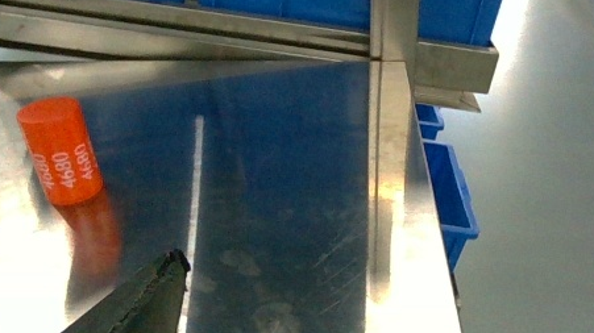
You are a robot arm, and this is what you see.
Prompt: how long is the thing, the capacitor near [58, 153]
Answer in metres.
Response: Best guess, 0.093 metres.

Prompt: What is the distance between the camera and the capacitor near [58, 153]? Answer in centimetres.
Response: 43.0 centimetres.

